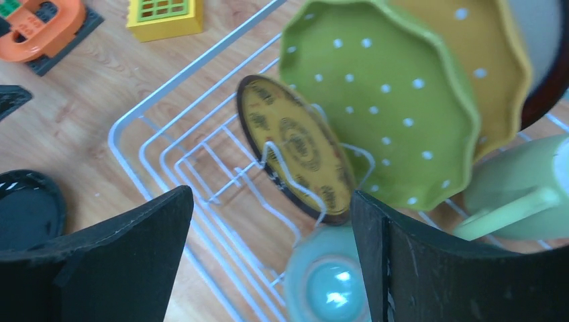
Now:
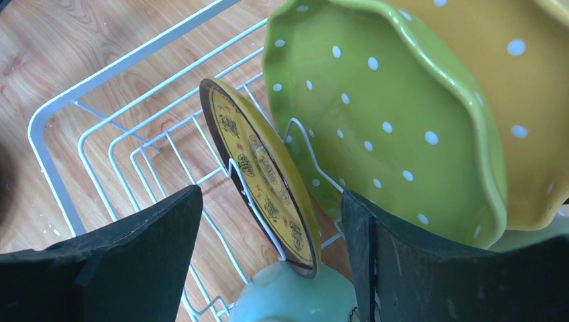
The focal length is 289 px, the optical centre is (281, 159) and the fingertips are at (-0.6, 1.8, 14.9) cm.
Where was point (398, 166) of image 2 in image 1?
[399, 117]
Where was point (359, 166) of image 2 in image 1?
[368, 131]
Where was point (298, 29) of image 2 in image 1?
[305, 34]
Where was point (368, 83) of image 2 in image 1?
[365, 59]
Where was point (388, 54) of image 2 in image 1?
[377, 31]
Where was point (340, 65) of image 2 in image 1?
[342, 53]
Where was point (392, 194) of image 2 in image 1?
[399, 145]
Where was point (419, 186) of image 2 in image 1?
[420, 129]
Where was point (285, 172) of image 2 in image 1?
[317, 135]
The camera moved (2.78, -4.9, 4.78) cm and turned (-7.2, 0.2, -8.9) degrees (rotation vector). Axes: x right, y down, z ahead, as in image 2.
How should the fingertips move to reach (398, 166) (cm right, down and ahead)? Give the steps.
Match in image 1: (399, 117)
Lens distortion: small
With the camera's turn undone = (399, 117) rotated by (7.2, -0.2, 8.9) degrees = (409, 99)
Parallax in y = 99 - 166 = -67 px
Pixels from centre = 99 - 159 = -60 px
Depth = (focal length · move down - pixels from centre · move ahead) / parallax = (289 · (-4.9) - (-60) · 4.78) / (-67) = (-1416.1 - (-286.8)) / (-67) = -1129.3 / (-67) = 16.9 cm
Right of the camera = (x - centre x) · depth / focal length = (398 - 281) · 16.9 / 289 = 6.8 cm
Down from the camera = (y - centre y) · depth / focal length = (166 - 159) · 16.9 / 289 = 0.4 cm
From the fingertips = (right, down, depth) - fingertips = (6.8, 0.4, 16.9) - (-0.6, 1.8, 14.9) = (7.4, -1.4, 2.0) cm
Would the fingertips close on that exact spot? no
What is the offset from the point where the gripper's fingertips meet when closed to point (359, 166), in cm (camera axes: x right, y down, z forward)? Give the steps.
Match in image 1: (368, 131)
Lens distortion: small
With the camera's turn undone = (368, 131) rotated by (7.2, -0.2, 8.9) degrees = (375, 108)
Parallax in y = 108 - 166 = -58 px
Pixels from centre = 108 - 159 = -51 px
Depth = (focal length · move down - pixels from centre · move ahead) / parallax = (289 · (-4.9) - (-51) · 4.78) / (-58) = (-1416.1 - (-243.78)) / (-58) = -1172.32 / (-58) = 20.2 cm
Right of the camera = (x - centre x) · depth / focal length = (359 - 281) · 20.2 / 289 = 5.5 cm
Down from the camera = (y - centre y) · depth / focal length = (166 - 159) · 20.2 / 289 = 0.5 cm
From the fingertips = (right, down, depth) - fingertips = (5.5, 0.5, 20.2) - (-0.6, 1.8, 14.9) = (6.1, -1.3, 5.3) cm
Would the fingertips close on that exact spot? no
